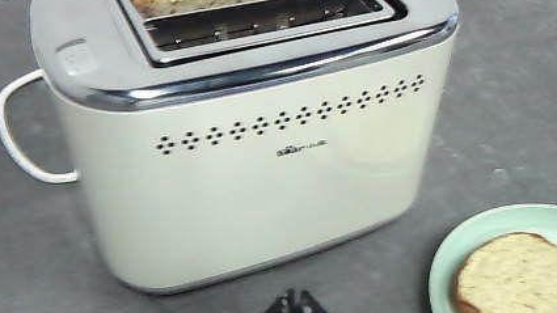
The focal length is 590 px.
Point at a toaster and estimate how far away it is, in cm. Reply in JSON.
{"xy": [247, 134], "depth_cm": 33.5}
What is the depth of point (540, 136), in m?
0.572
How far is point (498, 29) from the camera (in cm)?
71.5
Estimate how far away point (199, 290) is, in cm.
43.4
